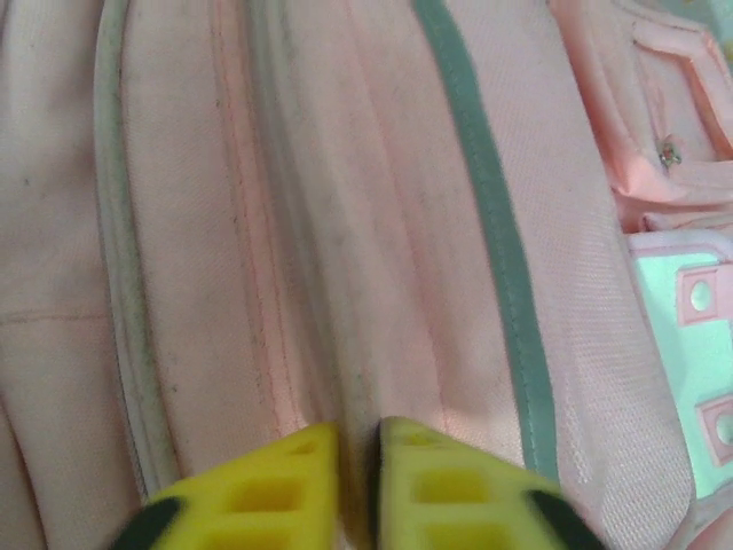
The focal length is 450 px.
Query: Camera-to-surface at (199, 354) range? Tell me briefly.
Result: Close to 4.3 in.
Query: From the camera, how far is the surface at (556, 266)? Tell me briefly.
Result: Roughly 5.7 in.
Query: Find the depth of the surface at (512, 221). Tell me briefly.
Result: The surface at (512, 221) sits about 5.4 in away.
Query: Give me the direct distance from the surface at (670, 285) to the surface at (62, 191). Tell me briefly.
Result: Around 8.7 in.
